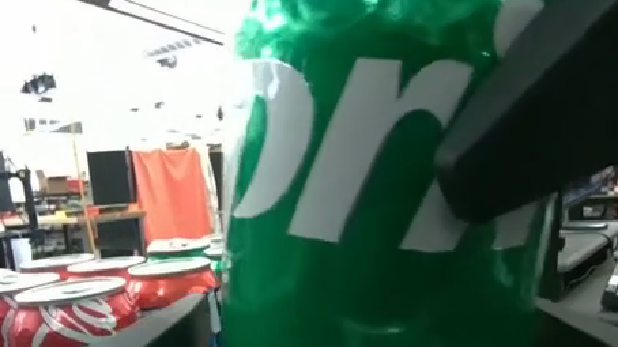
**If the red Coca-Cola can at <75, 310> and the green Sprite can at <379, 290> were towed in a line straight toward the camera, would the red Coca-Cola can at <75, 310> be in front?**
no

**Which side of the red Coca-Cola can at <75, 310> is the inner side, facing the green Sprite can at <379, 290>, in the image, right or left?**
right

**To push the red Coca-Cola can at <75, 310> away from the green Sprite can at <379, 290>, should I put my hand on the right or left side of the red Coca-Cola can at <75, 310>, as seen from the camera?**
right

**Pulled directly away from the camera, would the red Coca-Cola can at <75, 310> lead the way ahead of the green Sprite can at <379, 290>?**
yes

